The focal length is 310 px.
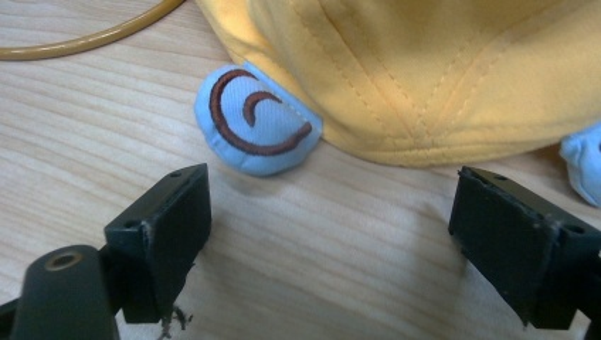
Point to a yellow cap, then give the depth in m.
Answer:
[438, 64], 0.085 m

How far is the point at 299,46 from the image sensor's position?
0.089 m

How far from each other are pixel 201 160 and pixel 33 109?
0.077 meters

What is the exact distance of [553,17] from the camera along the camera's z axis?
0.243 feet

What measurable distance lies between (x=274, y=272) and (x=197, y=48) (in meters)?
0.107

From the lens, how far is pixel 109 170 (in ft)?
0.372

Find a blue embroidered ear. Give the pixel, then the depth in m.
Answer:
[253,121], 0.102 m

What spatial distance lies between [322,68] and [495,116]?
0.177ft

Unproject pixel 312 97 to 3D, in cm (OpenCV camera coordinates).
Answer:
(0.4, -2.4, 10.1)

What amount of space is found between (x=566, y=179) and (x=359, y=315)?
93 millimetres

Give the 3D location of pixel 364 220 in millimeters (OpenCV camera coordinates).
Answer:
(22, 17, 105)

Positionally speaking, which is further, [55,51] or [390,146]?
[55,51]

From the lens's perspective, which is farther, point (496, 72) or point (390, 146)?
point (390, 146)

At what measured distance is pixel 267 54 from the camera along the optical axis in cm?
11.5

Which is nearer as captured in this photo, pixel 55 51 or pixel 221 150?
pixel 221 150

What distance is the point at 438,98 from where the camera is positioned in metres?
0.090

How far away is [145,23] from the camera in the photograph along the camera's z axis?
149mm

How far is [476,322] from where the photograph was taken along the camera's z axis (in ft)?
0.299

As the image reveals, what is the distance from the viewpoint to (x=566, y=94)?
0.275ft
